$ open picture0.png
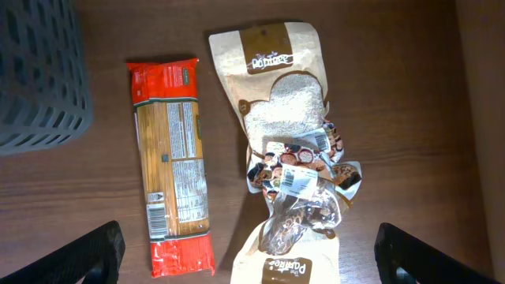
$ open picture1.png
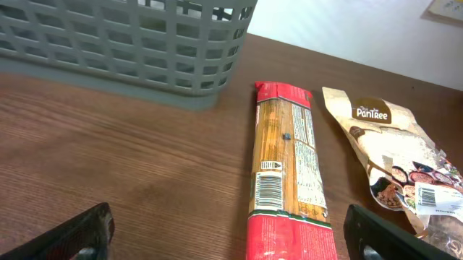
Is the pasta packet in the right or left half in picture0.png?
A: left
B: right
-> A: left
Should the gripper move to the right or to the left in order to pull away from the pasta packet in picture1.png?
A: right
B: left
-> B: left
